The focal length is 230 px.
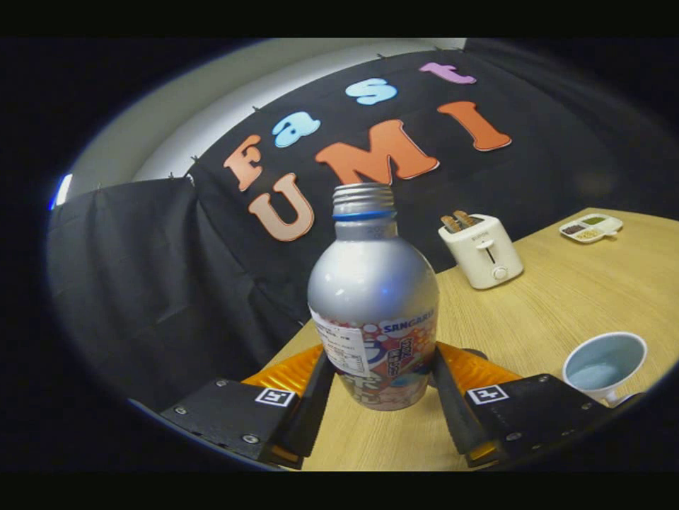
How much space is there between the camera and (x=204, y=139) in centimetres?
125.1

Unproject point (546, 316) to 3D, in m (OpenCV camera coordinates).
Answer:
(0.298, 0.103, 0.225)

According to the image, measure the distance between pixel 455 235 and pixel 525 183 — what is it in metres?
0.466

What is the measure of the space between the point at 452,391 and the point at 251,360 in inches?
52.39

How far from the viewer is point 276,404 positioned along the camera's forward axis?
66 millimetres

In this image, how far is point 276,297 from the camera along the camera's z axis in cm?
131.2

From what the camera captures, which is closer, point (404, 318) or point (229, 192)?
point (404, 318)

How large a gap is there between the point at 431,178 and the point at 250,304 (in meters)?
1.184

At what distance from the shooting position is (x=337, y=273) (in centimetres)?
9.4

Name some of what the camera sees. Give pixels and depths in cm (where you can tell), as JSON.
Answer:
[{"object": "pale blue cup", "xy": [605, 365]}, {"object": "silver bottle", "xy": [373, 304], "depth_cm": 8.5}, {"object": "small divided tray", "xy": [590, 227]}, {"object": "white toaster", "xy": [482, 249], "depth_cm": 39.9}]

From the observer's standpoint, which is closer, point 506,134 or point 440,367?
point 440,367

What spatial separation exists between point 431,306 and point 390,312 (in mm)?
22

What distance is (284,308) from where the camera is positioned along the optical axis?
1.318 metres

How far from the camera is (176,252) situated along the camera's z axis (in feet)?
3.454

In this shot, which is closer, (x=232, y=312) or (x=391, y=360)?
(x=391, y=360)

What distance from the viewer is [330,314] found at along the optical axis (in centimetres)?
9.3

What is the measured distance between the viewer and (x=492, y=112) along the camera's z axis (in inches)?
20.43

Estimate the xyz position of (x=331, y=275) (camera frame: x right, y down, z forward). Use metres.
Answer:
(-0.003, 0.010, 0.095)
